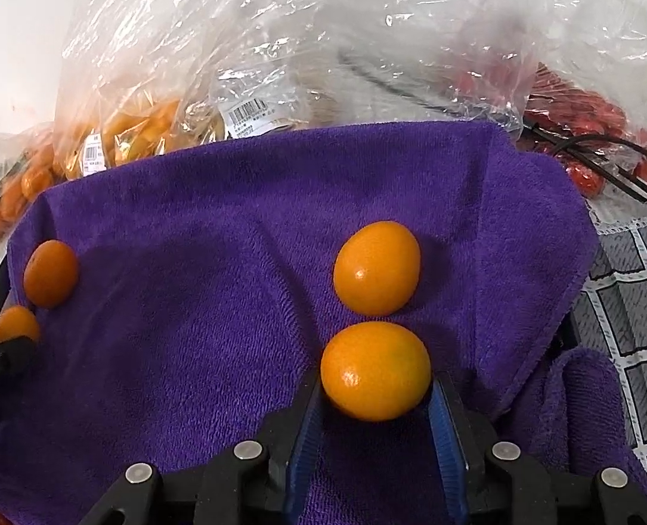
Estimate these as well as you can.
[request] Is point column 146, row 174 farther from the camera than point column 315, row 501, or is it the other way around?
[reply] point column 146, row 174
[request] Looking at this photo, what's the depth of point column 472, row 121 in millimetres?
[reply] 160 mm
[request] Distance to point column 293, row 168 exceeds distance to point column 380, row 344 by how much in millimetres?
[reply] 83 mm
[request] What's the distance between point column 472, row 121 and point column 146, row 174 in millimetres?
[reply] 186 mm
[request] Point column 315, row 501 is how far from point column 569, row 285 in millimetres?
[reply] 111 mm
